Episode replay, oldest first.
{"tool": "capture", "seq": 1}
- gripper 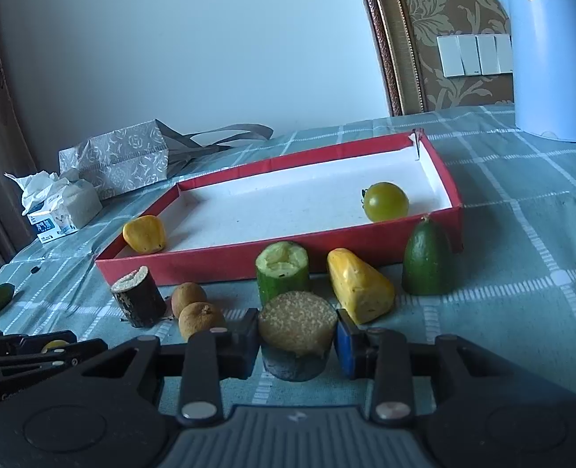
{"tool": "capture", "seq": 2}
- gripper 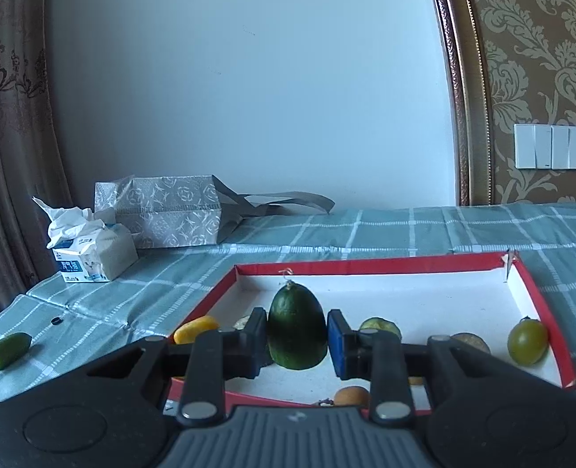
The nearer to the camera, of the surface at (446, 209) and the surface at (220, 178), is the surface at (446, 209).
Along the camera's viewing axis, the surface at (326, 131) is 0.719m out.
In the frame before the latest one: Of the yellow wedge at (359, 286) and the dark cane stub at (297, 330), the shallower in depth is the dark cane stub.
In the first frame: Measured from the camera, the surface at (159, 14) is 0.693m away.
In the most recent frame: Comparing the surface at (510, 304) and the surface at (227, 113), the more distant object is the surface at (227, 113).
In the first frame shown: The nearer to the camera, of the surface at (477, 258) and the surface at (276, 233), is the surface at (477, 258).
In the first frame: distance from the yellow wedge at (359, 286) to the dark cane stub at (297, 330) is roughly 0.061m
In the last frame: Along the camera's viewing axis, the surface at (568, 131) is 0.461m out.
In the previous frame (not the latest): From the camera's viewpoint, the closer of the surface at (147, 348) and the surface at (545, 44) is the surface at (147, 348).
